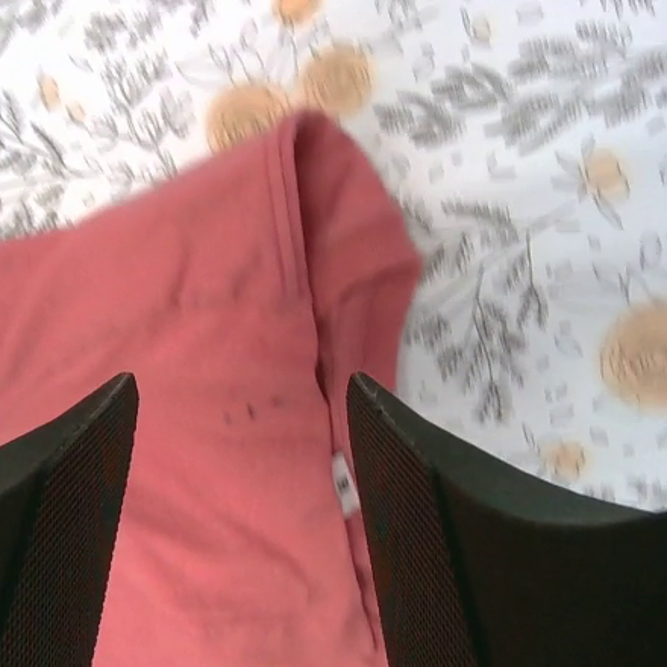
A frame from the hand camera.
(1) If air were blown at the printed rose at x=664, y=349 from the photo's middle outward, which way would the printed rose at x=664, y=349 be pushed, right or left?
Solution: right
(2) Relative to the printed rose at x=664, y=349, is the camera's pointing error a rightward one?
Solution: no
